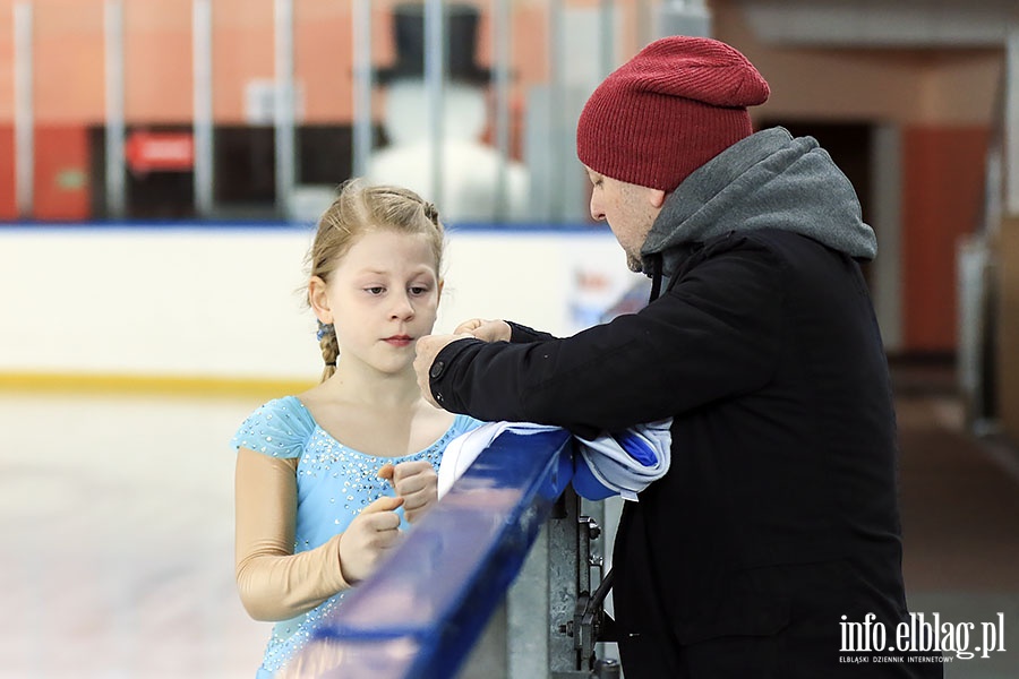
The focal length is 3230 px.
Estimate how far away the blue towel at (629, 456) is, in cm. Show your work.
Opposite edges: (574, 460), (671, 460)
Actual size ≈ 8.5 cm
Apparent size = 671 - 574 = 97 px
Distance = focal length * actual size / apparent size = 3230 * 8.5 / 97 = 283.0 cm
